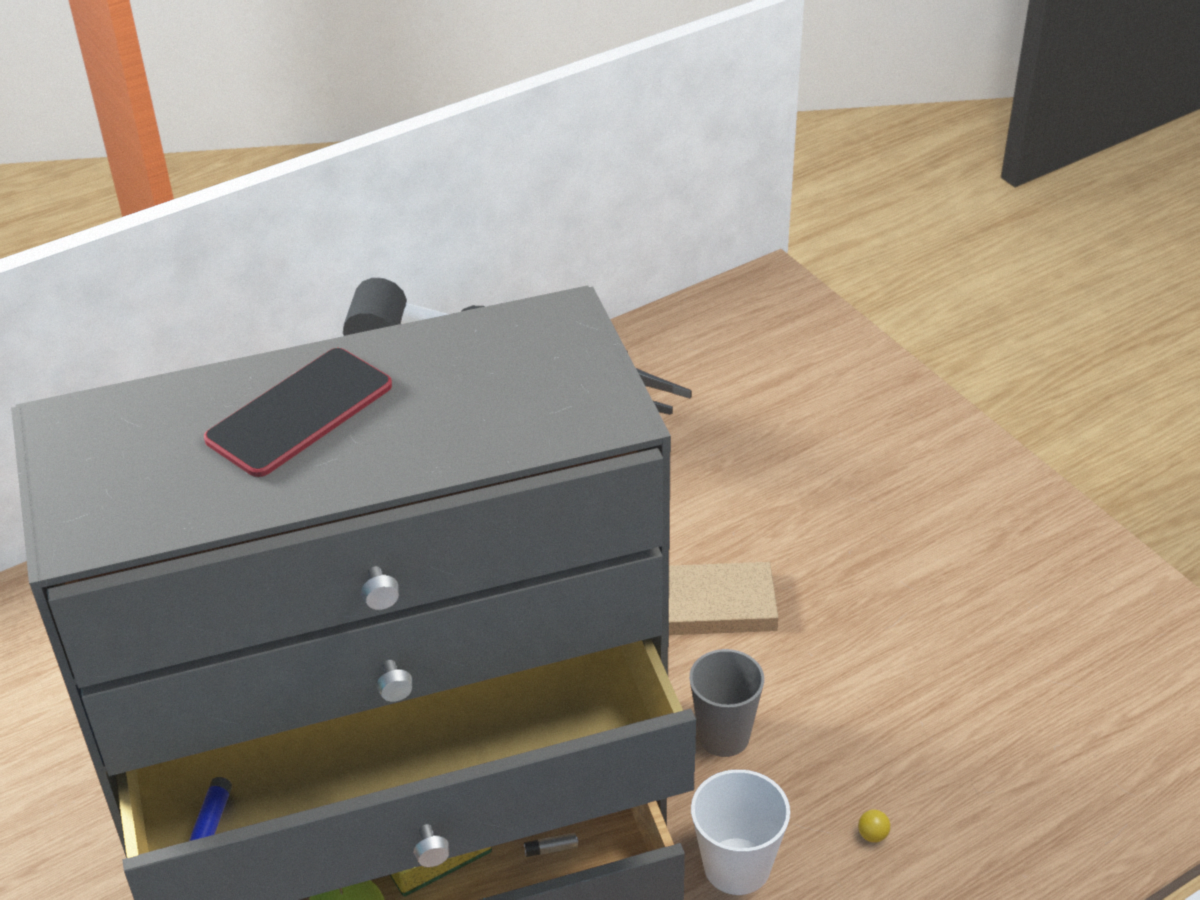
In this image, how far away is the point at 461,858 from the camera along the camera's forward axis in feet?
5.389

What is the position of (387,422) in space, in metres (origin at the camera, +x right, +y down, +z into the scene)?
(-0.162, -0.021, 1.331)

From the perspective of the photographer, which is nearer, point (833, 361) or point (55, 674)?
point (55, 674)

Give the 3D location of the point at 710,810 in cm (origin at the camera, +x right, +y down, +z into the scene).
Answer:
(10.4, 33.9, 164.3)

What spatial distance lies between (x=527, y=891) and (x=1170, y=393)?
2.358m

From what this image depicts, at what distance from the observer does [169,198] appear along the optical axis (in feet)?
9.387

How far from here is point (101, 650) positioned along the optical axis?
4.136 ft

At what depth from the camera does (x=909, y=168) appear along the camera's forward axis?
4.096m

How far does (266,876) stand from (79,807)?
45.0cm

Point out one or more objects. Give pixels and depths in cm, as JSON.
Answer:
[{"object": "ball", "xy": [874, 826], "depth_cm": 165.7}, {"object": "cup", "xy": [725, 687], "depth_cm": 176.4}]

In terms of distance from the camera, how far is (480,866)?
1.654 meters

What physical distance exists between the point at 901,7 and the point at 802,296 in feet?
6.728

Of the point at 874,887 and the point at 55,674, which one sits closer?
the point at 874,887

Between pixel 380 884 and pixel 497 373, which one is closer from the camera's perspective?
pixel 497 373

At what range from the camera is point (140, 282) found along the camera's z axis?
1845 millimetres

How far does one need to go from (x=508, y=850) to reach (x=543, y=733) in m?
0.217

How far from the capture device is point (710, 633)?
1.874 meters

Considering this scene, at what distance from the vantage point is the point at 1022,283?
3.763 metres
